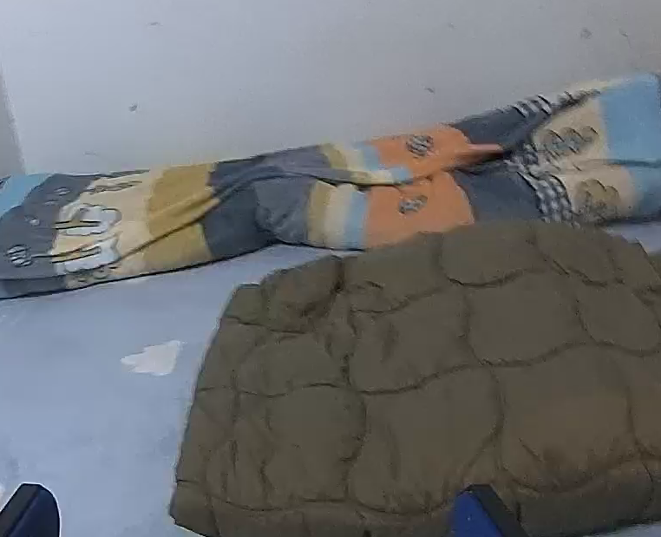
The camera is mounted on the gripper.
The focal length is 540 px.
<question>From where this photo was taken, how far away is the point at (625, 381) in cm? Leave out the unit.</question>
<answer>33.4</answer>
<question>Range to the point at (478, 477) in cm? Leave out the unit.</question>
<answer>29.9</answer>
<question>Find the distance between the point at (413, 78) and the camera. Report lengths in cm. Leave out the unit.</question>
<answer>121.9</answer>
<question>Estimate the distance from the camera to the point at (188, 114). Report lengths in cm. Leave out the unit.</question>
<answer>125.2</answer>
